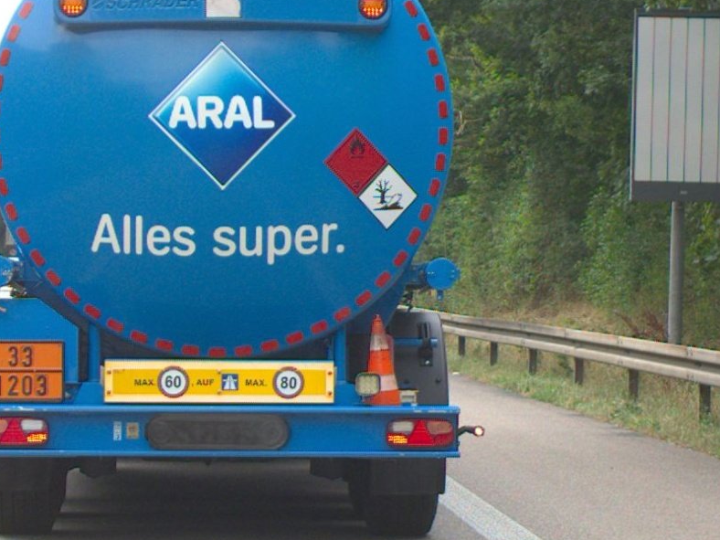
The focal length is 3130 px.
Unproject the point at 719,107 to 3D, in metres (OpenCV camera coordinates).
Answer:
(4.42, -1.99, 38.76)

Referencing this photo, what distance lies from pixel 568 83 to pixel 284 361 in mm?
37593

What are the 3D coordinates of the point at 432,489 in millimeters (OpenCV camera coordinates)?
(372, 1112, 15990)

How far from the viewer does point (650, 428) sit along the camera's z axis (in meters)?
29.6

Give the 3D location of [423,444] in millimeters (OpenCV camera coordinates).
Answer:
(298, 818, 14821)

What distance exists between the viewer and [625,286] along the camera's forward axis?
58147 mm

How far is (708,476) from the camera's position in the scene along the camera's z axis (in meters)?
22.6

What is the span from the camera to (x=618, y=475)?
22826 millimetres

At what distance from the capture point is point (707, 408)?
104 ft

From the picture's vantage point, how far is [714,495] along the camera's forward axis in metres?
20.7

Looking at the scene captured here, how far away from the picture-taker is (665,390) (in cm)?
3264

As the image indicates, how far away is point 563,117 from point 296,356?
1865 inches

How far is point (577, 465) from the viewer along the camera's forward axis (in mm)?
24017

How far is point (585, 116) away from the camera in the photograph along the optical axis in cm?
5810

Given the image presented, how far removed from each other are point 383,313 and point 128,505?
4.74 m
